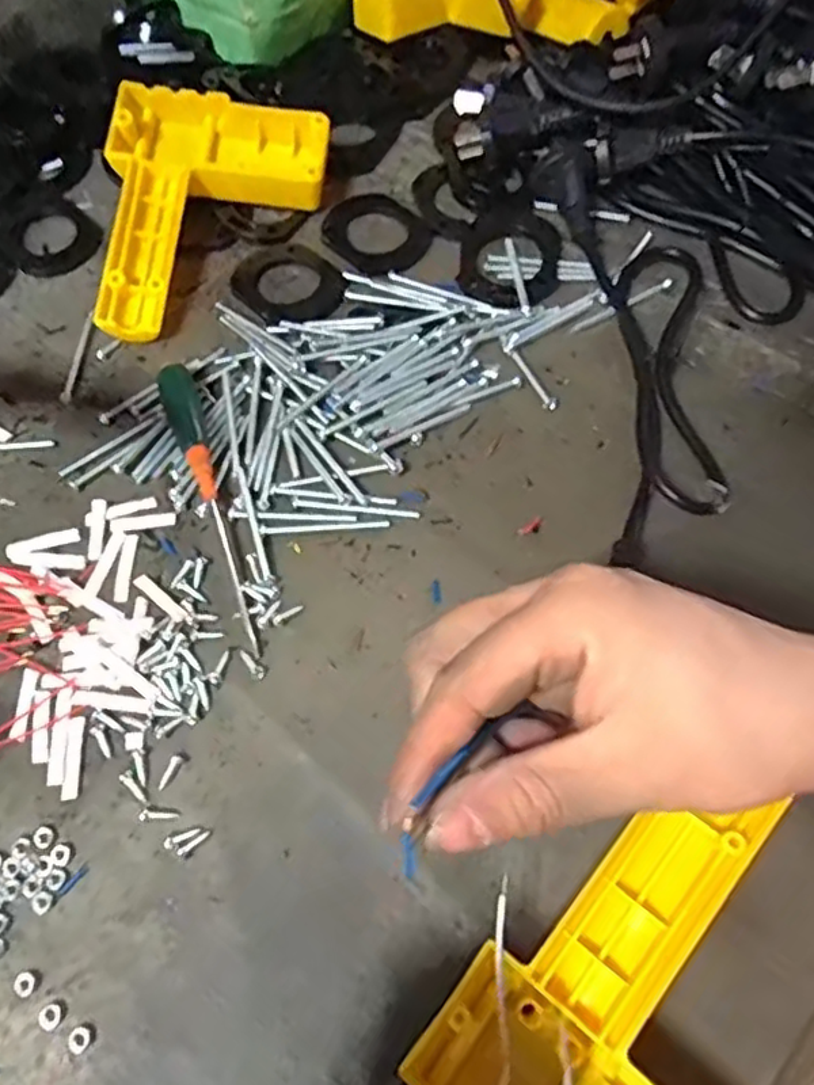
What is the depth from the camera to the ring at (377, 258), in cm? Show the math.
Edges: (321, 233), (432, 233)
Actual size parallel to the image plane ≈ 6.1 cm
Size in the image = 432 - 321 = 111 px
Focal length ≈ 770 px
Depth = focal length × actual size / size in the image = 770 × 6.1 / 111 = 42.3 cm
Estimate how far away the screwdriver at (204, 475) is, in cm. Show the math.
Edges: (176, 362), (250, 659)
Actual size parallel to the image plane ≈ 13.5 cm
Size in the image = √((250 - 176)² + (659 - 362)²) = 306 px
Depth = focal length × actual size / size in the image = 770 × 13.5 / 306 = 34.0 cm
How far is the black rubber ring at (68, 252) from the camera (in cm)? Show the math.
Edges: (8, 236), (103, 236)
Actual size parallel to the image plane ≈ 5.4 cm
Size in the image = 103 - 8 = 95 px
Depth = focal length × actual size / size in the image = 770 × 5.4 / 95 = 43.8 cm
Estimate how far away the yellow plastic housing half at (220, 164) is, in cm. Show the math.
Edges: (142, 83), (142, 343)
Actual size parallel to the image plane ≈ 13.7 cm
Size in the image = 343 - 83 = 260 px
Depth = focal length × actual size / size in the image = 770 × 13.7 / 260 = 40.6 cm
